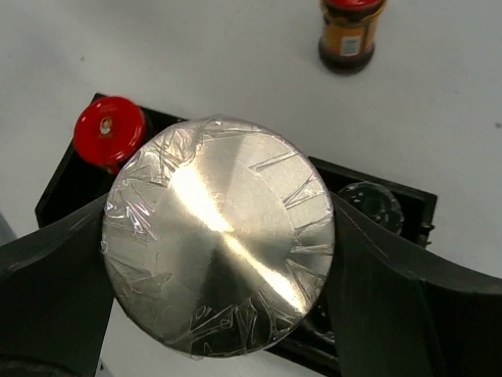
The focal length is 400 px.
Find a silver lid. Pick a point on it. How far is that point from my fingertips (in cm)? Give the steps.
Where the fingertips would meet: pixel (224, 196), depth ≈ 14.9 cm
Silver lid: pixel (218, 222), depth ≈ 11.2 cm
Forward = object depth − fingertip depth = 11.2 − 14.9 = -3.7 cm
Right of the fingertips ≈ 0.0 cm
Down from the fingertips ≈ 0.3 cm
Straight-line distance = √(forward² + right² + down²) = √((-3.7)² + 0.0² + 0.3²) = 3.7 cm
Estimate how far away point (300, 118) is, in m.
0.476
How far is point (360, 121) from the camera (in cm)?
46.3
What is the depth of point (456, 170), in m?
0.427
